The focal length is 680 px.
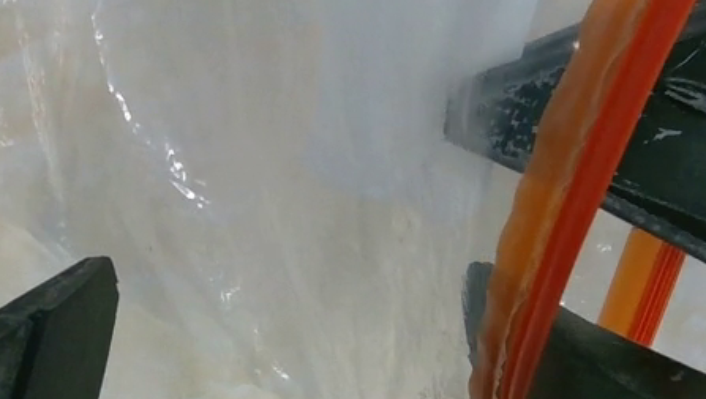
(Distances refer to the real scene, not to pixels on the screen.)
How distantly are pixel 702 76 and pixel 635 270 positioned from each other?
0.043 meters

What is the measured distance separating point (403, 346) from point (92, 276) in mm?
252

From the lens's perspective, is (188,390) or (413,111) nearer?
(188,390)

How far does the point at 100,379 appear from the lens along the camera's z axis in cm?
13.1

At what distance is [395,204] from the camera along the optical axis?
0.364 metres

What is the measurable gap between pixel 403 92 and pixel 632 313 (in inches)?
9.53

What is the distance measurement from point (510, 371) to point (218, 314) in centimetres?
24.1

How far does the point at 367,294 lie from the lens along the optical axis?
13.99 inches

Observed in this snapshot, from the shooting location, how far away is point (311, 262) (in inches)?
13.71

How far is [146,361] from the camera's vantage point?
32.0 centimetres

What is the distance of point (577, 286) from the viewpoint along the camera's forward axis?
0.390 metres

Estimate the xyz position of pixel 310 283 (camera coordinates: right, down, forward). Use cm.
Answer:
(-2.2, 4.2, 34.7)

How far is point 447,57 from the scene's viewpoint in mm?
379

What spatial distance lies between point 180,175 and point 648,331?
240 mm

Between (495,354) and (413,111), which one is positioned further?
(413,111)

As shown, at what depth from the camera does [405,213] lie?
365 mm

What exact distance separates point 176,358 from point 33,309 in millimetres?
231

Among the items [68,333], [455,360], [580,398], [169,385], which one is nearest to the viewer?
[580,398]

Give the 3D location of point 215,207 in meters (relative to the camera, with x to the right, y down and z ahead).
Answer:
(-0.069, 0.004, 0.336)

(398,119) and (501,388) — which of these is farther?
(398,119)

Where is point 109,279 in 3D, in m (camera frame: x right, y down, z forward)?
(-0.051, 0.017, 0.139)

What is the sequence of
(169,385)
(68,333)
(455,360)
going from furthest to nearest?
(455,360) → (169,385) → (68,333)

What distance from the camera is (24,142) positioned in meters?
0.312
